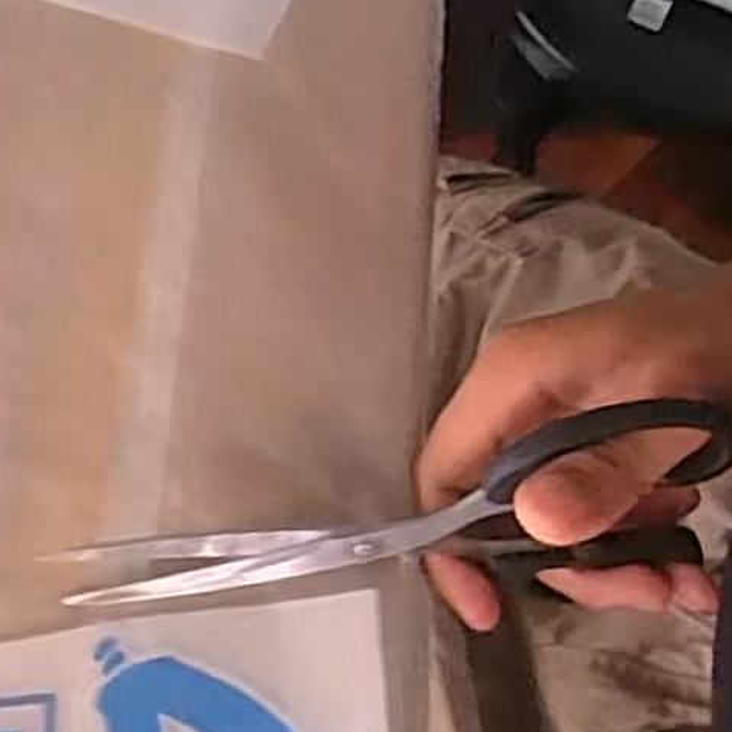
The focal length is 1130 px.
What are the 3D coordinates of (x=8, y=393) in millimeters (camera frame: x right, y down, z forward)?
(-108, 8, 349)

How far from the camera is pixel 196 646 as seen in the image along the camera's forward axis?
31.9 centimetres

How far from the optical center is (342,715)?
30.7 cm

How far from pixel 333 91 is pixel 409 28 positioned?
34mm

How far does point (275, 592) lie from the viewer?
322 millimetres

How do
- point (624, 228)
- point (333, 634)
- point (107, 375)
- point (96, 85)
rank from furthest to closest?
point (624, 228), point (96, 85), point (107, 375), point (333, 634)

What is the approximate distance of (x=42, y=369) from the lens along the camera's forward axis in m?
0.351

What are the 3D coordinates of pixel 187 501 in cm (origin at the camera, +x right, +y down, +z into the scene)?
(-5.1, 3.9, 33.4)

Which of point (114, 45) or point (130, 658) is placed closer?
point (130, 658)

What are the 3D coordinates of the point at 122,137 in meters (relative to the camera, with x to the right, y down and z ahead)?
(-0.081, -0.076, 0.375)

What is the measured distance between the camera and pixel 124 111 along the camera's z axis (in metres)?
0.379

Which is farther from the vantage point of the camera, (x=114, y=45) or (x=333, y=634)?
(x=114, y=45)

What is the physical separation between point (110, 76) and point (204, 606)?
0.183 metres

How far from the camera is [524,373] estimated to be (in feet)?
1.042

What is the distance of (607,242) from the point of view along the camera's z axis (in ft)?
2.052

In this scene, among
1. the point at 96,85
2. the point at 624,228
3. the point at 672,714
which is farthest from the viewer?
the point at 624,228

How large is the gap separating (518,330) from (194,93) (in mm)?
143

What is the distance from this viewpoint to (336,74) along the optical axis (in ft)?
1.247

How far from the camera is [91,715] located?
31.6cm

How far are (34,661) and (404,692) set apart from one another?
0.333 ft

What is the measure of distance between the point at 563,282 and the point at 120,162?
31.4 cm

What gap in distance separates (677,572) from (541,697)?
0.236 m

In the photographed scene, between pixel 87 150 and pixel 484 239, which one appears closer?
pixel 87 150
